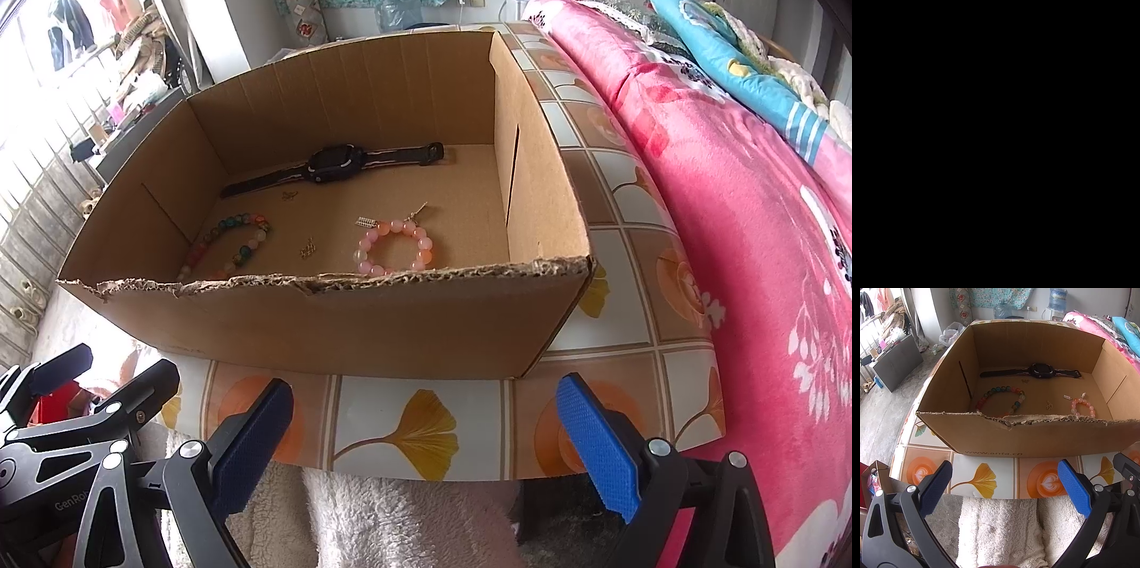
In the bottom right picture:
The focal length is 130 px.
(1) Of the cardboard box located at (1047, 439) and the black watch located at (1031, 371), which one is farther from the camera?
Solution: the black watch
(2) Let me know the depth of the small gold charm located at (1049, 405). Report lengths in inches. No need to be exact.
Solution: 9 in
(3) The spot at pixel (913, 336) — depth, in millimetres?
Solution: 1222 mm
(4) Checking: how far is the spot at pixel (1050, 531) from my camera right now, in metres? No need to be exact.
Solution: 0.18 m
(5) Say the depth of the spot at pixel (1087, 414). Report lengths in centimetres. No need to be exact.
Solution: 22 cm
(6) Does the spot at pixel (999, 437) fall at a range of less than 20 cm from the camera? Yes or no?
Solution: yes
